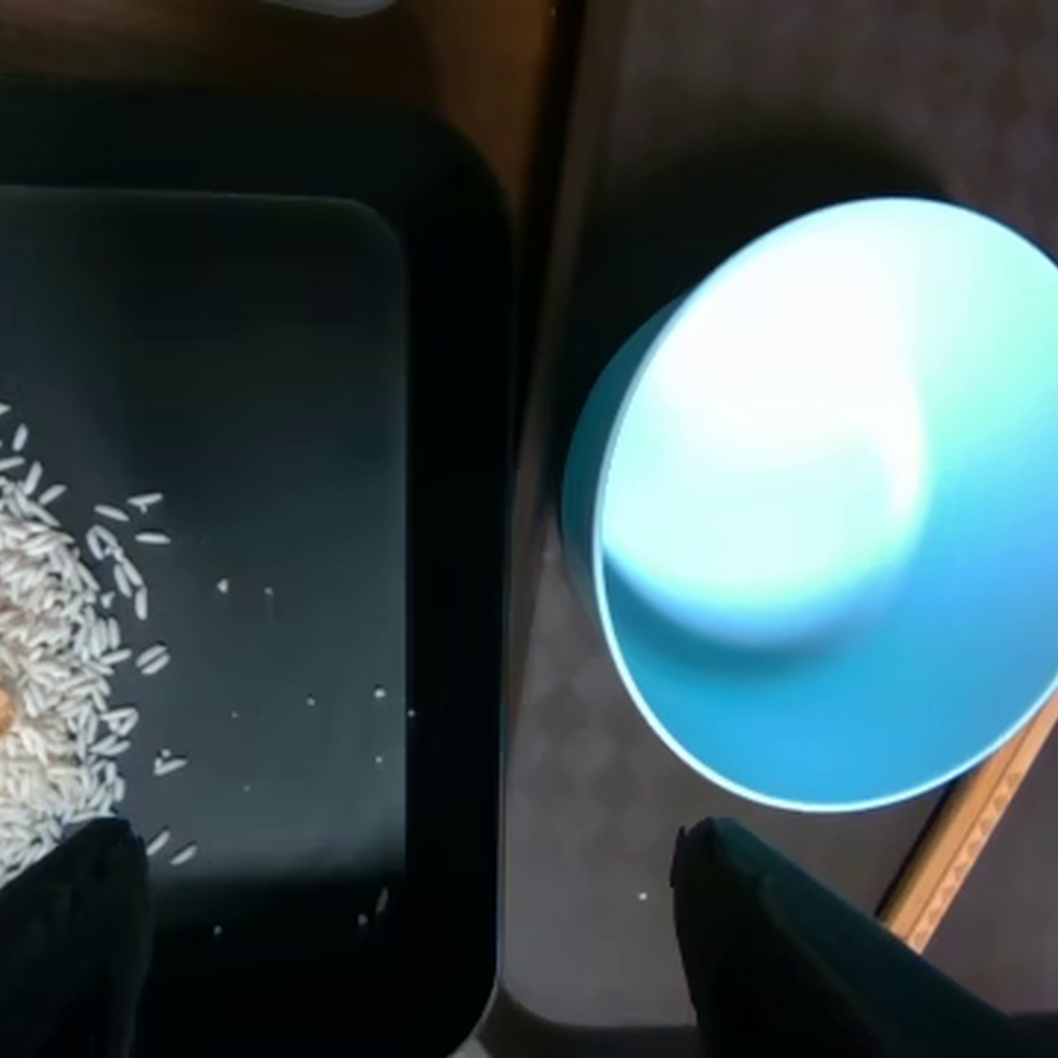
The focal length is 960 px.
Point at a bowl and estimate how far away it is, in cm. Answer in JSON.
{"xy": [847, 474], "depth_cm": 23.2}
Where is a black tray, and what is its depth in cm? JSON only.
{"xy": [233, 312], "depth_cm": 19.5}
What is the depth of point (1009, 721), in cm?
20.1
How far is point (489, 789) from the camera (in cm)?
18.5
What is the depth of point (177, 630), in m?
0.203
